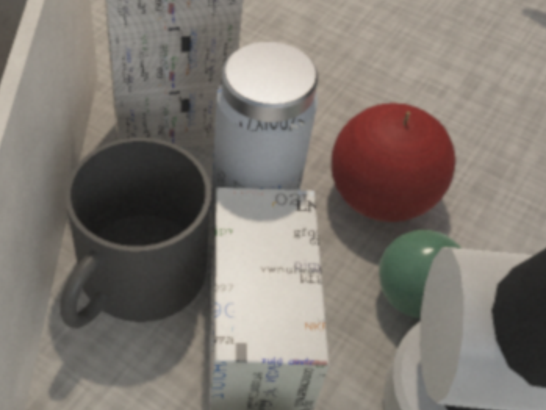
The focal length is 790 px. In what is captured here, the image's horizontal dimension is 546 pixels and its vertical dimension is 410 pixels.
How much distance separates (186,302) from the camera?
1.709ft

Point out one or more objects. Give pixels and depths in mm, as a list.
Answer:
- box (266, 305): 440 mm

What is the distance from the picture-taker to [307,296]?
447 mm

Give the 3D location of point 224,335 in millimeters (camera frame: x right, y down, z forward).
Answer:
(-26, 71, 426)

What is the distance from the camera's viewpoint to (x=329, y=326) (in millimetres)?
527

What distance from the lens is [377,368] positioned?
0.512m

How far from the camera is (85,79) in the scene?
591mm

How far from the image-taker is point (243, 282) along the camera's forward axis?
1.470 feet

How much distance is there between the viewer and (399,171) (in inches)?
20.82

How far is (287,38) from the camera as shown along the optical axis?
700 mm
